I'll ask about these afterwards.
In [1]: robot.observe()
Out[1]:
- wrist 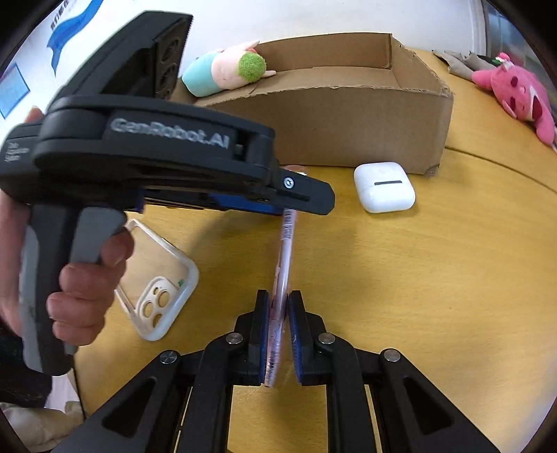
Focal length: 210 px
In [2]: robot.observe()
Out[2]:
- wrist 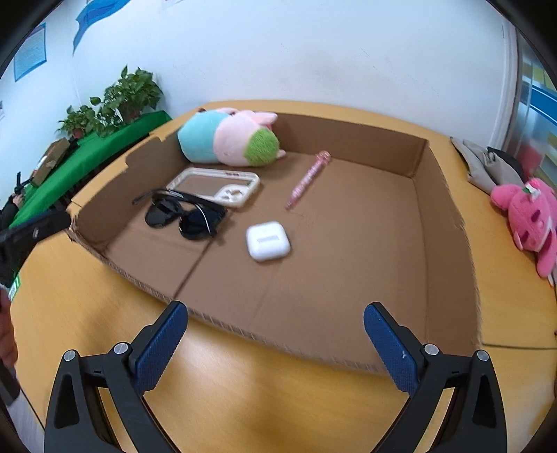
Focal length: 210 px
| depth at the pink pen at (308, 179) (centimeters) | 31.6 |
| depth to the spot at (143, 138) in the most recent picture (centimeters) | 97.1 |
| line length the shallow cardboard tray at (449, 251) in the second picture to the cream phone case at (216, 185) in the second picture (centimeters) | 33.2 |
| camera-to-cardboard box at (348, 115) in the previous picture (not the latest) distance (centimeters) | 12.1 |
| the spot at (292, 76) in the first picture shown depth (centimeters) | 33.5 |
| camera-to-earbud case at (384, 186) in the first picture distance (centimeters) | 13.5 |
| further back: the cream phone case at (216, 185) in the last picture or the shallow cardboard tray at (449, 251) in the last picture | cream phone case |
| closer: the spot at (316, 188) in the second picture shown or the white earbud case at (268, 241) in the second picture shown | white earbud case at (268, 241) in the second picture shown |
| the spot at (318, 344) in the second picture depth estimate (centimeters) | 17.1 |
